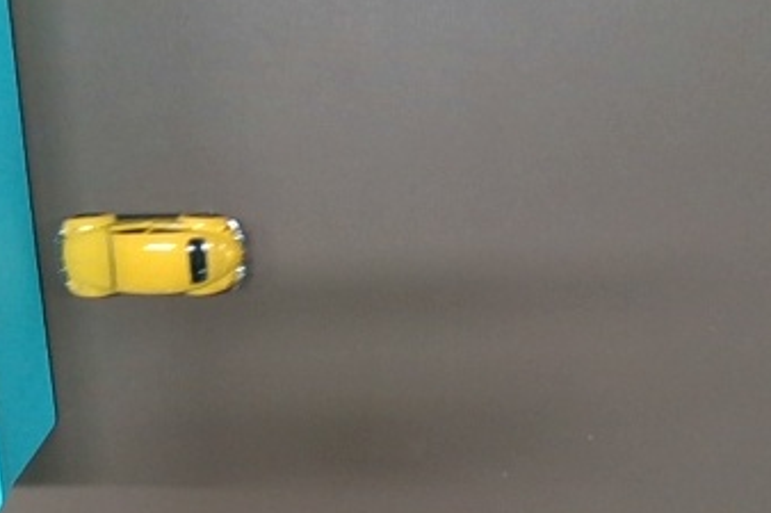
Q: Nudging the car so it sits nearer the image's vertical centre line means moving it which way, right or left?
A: right
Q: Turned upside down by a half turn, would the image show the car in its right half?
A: yes
